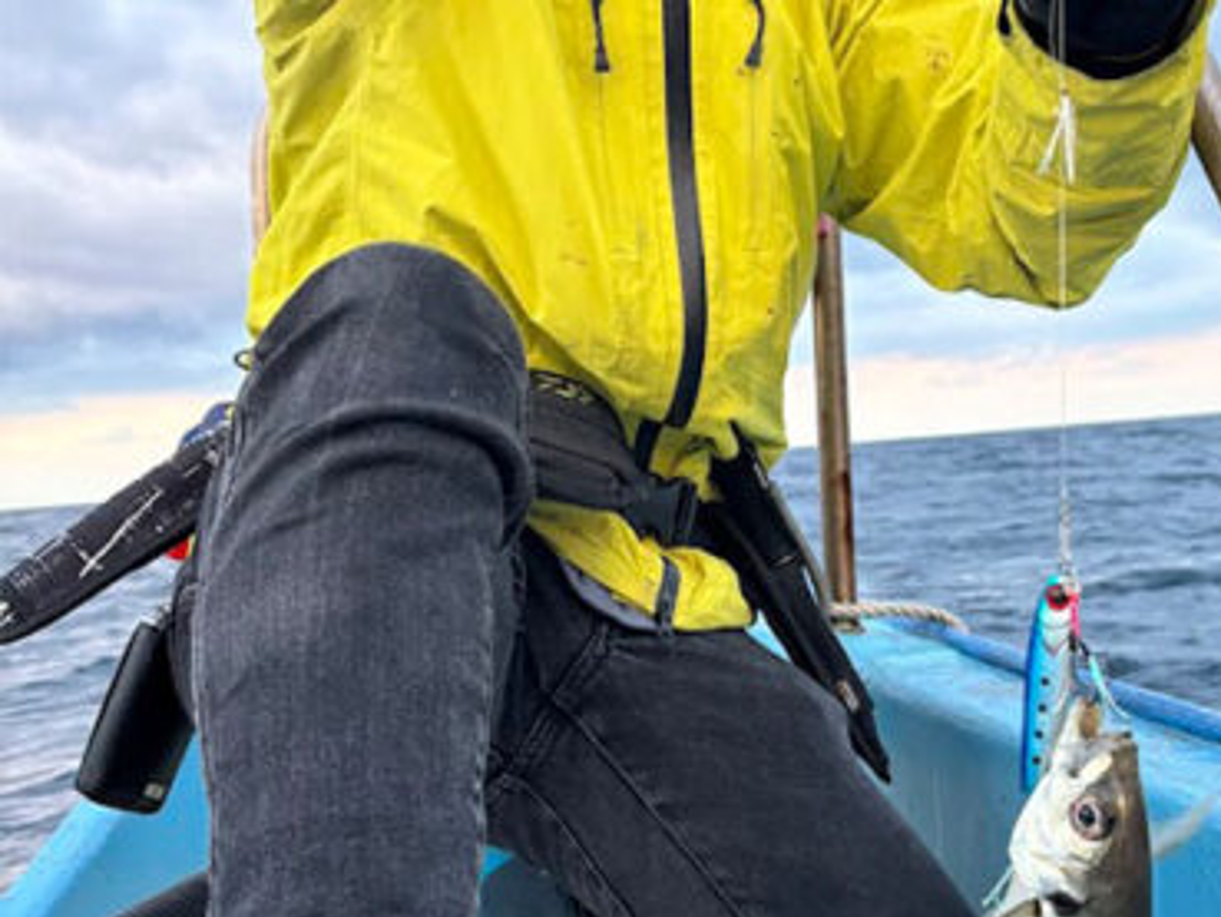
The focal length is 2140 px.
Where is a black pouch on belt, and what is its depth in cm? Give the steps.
Location: (785, 590)
Edge pixels: (719, 461), (888, 779)
Span in pixels = sqrt((888 - 719)^2 + (779 - 461)^2) = 360 px
Physical span: about 28.1 cm
Distance from the camera = focal length * physical span / span in pixels = 2140 * 28.1 / 360 = 167.0 cm
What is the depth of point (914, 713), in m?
1.952
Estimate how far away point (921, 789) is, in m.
1.952
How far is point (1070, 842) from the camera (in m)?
1.391
